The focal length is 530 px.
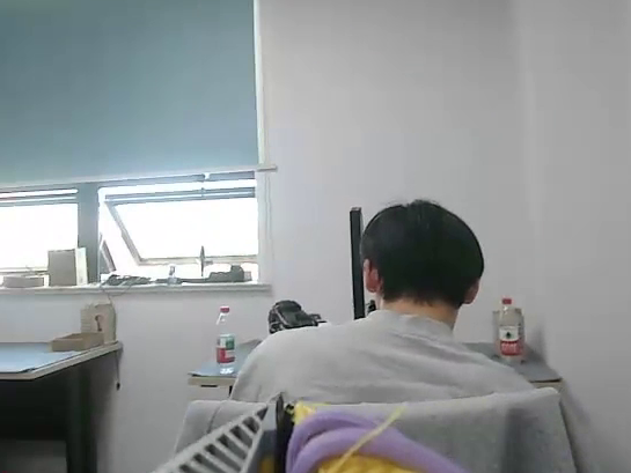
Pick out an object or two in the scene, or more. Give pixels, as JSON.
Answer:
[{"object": "strap", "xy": [359, 451]}]

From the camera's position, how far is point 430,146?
2.064 metres

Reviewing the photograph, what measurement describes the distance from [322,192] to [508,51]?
902mm

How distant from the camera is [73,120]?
2.535 meters

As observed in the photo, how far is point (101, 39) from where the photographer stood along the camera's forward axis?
8.212ft

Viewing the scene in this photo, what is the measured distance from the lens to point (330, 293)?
2.175 metres

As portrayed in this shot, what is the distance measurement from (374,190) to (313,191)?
25.9cm

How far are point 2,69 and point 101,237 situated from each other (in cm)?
101.5

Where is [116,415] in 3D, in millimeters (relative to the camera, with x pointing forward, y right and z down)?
(2348, -868, 781)

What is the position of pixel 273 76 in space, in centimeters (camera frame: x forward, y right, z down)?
(223.3, -17.9, -68.4)

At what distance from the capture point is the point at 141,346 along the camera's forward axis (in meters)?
2.340

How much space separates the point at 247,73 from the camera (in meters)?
2.322

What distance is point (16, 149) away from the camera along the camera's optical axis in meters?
2.605

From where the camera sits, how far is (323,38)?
217.2 centimetres

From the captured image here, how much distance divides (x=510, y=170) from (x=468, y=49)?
1.640ft
